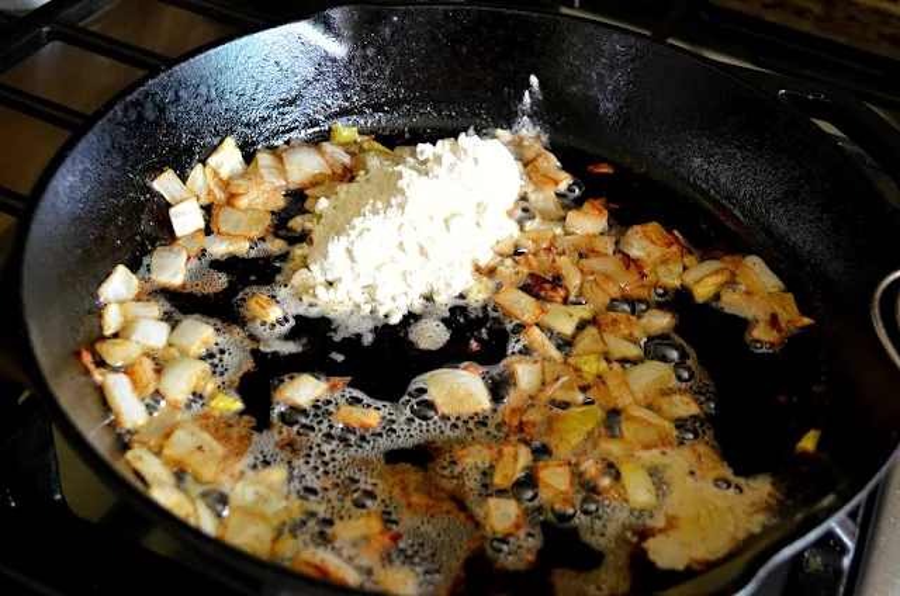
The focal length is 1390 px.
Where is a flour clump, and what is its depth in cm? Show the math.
Pixel: (412, 228)
Edges: (303, 295), (516, 166)
Size in pixels = sqrt((516 - 303)**2 + (295 - 166)**2) = 249 px
Physical size ~ 7.7 cm
Distance from the camera = focal length * physical size / size in pixels = 1390 * 7.7 / 249 = 43.0 cm
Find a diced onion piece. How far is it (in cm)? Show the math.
Pixel: (325, 567)
Edges: (296, 555), (362, 579)
Size in pixels = sqrt((362 - 296)**2 + (579 - 555)**2) = 70 px
Physical size ~ 1.8 cm
Distance from the camera = focal length * physical size / size in pixels = 1390 * 1.8 / 70 = 35.7 cm
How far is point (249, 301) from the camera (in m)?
0.420
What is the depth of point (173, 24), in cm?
54.1
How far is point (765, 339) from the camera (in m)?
0.421
